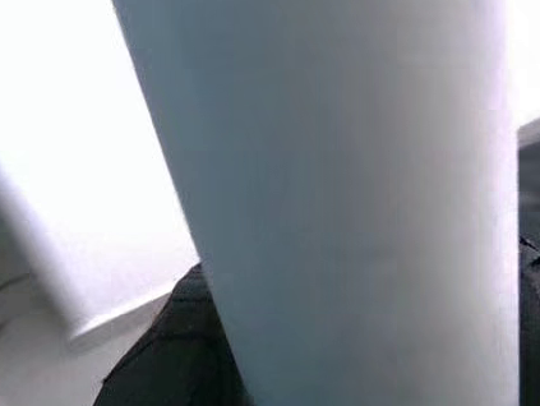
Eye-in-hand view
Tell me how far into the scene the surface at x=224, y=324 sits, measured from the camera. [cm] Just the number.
6.4
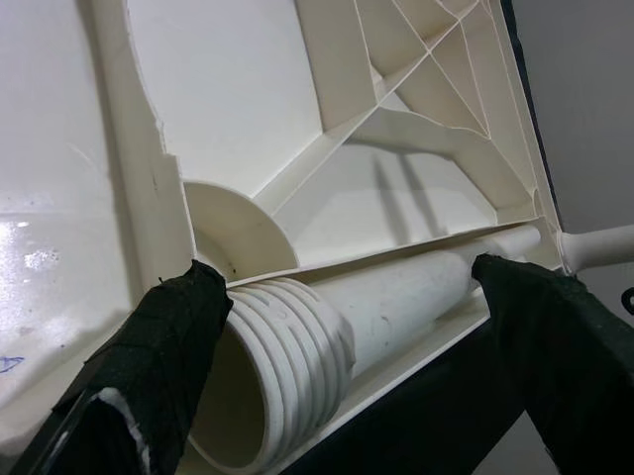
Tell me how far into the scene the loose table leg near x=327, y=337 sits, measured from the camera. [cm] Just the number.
10.8
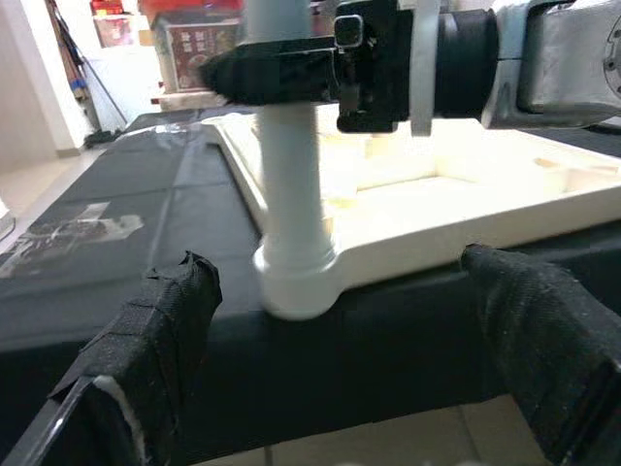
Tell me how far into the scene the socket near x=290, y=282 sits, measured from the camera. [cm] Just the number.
24.9
